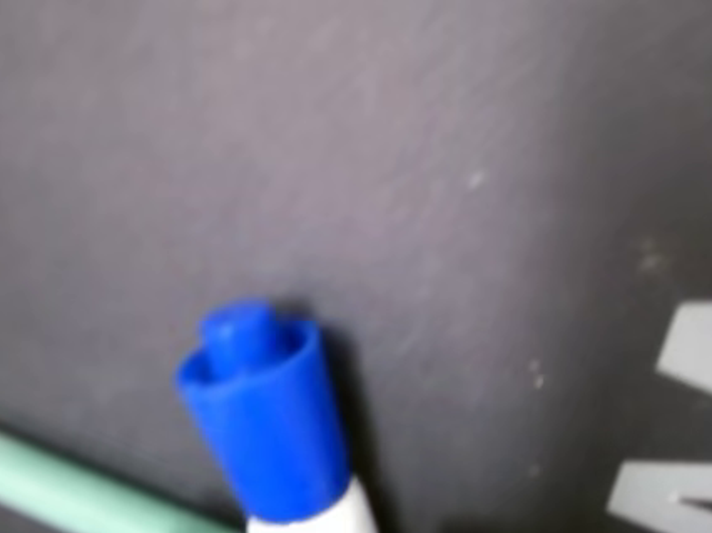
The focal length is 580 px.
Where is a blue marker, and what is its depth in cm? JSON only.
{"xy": [254, 390], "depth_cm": 6.6}
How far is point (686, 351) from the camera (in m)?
0.070
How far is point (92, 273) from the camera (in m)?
0.084
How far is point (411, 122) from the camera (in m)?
0.066
